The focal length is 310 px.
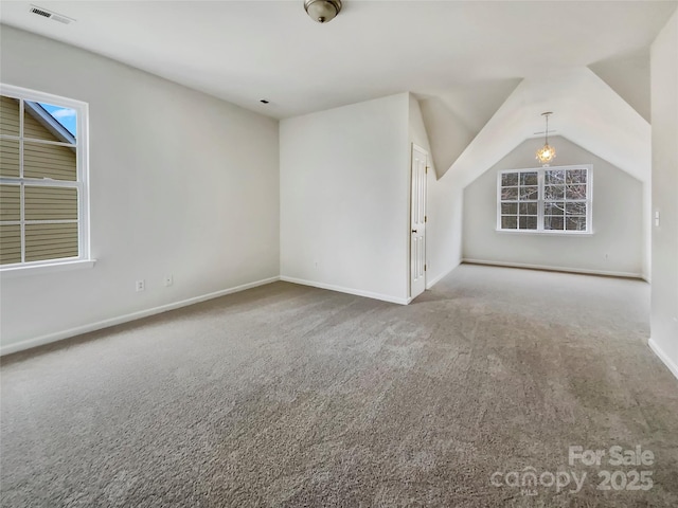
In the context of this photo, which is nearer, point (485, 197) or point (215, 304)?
point (215, 304)

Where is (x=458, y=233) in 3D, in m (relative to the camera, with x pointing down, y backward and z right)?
(-0.45, -6.73, 2.57)

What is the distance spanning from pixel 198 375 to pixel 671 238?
11.9 ft

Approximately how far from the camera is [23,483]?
4.38ft

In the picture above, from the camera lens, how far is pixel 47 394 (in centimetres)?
200

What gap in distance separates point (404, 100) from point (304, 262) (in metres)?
2.70

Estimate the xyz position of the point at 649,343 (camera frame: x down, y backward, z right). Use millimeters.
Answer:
(774, -2691, 2688)

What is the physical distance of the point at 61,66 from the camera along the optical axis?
274cm

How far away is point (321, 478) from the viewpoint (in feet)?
4.45

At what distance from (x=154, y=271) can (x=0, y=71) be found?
6.68ft

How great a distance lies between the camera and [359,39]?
263 centimetres

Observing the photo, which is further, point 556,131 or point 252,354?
point 556,131

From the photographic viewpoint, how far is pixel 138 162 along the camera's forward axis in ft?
10.8

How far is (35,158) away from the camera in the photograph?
273cm

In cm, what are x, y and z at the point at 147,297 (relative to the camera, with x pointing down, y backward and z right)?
(49, -348, -214)

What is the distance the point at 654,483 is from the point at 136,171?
4.39 metres

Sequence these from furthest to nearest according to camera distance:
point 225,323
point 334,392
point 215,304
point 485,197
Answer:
point 485,197
point 215,304
point 225,323
point 334,392

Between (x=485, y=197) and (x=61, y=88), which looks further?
(x=485, y=197)

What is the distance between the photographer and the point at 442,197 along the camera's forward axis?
539 cm

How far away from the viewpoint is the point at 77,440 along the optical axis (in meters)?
1.59

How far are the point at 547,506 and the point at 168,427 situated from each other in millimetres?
1810

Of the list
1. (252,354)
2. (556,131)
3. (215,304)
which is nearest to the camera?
(252,354)

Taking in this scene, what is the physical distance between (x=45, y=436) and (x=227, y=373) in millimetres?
972
